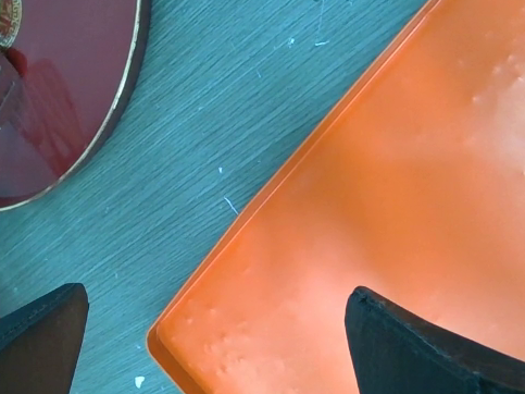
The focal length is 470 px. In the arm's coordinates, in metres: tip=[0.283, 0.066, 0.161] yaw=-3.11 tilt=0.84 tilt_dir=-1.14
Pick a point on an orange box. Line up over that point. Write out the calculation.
Orange box: pixel (478, 195)
Spot straight below the gripper: (315, 241)
Error right in the image: about 0.088 m
Error up in the image: about 0.028 m
Image right, in the arm's axes = (cos(yaw), sin(yaw)) = (cos(-3.11), sin(-3.11)) = (-1.000, -0.032)
Image up, in the arm's axes = (-sin(yaw), cos(yaw)) = (0.032, -1.000)
Move = error right * image right + error up * image up = 0.088 * (-1.000, -0.032) + 0.028 * (0.032, -1.000) = (-0.087, -0.031) m
New position = tip + move = (0.283, 0.066) + (-0.087, -0.031) = (0.196, 0.035) m
Length of the move = sqrt((-0.087)^2 + (-0.031)^2) = 0.092 m
Lined up before the move (within 0.02 m)? 0.092 >= 0.02, so no
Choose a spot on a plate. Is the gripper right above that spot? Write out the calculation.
Plate: pixel (69, 29)
Spot straight below the gripper: (315, 241)
Error right in the image: about -0.173 m
Error up in the image: about 0.143 m
Image right, in the arm's axes = (cos(yaw), sin(yaw)) = (cos(-3.11), sin(-3.11)) = (-1.000, -0.032)
Image up, in the arm's axes = (-sin(yaw), cos(yaw)) = (0.032, -1.000)
Move = error right * image right + error up * image up = -0.173 * (-1.000, -0.032) + 0.143 * (0.032, -1.000) = (0.178, -0.137) m
New position = tip + move = (0.283, 0.066) + (0.178, -0.137) = (0.461, -0.071) m
Length of the move = sqrt(0.178^2 + (-0.137)^2) = 0.225 m
Lined up (within 0.02 m)? 0.225 >= 0.02, so no
